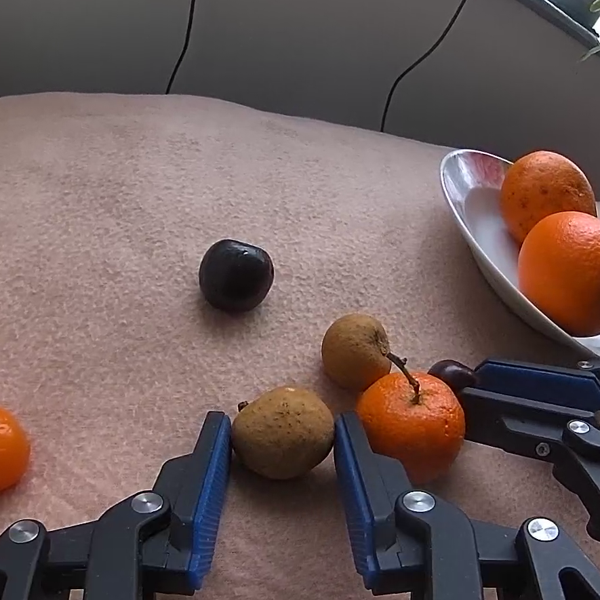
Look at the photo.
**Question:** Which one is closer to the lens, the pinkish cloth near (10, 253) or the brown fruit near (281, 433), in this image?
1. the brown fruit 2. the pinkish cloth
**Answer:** 1

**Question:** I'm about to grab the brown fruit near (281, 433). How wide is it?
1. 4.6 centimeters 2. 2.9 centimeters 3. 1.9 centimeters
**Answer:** 2

